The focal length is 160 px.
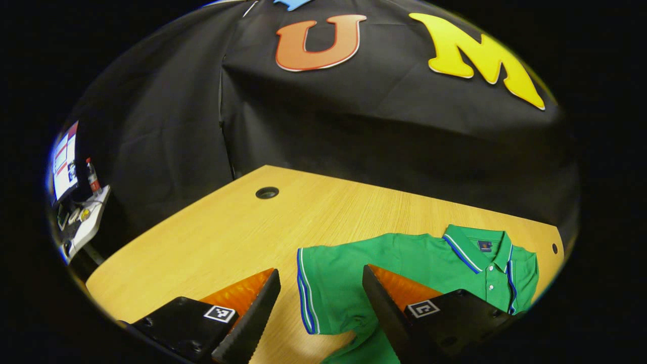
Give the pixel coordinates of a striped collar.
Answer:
[478,250]

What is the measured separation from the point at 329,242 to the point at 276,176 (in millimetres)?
259

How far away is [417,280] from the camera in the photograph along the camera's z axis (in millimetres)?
133

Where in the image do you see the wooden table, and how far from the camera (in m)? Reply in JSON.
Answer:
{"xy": [217, 238], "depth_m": 0.211}

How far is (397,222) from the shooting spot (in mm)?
234

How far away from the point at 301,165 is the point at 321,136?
12.8 cm

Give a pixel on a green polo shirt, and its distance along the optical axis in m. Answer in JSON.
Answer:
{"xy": [404, 257], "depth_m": 0.167}

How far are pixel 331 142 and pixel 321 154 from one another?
0.053 meters

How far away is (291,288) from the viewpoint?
0.148 metres

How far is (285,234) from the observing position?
0.228m

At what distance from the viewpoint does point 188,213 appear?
258mm

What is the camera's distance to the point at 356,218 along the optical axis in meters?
0.252

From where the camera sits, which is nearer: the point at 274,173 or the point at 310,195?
the point at 310,195

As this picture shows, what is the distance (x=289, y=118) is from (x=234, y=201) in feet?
0.949

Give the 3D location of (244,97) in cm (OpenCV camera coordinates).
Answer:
(-26.6, -33.6, 43.5)

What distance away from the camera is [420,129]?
0.273 metres

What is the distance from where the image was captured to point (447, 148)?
263 millimetres

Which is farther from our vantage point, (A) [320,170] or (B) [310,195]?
(A) [320,170]

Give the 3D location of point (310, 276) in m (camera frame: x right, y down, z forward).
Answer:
(-0.014, 0.118, 0.156)

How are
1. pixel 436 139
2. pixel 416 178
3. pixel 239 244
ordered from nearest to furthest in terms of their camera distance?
pixel 239 244 < pixel 436 139 < pixel 416 178
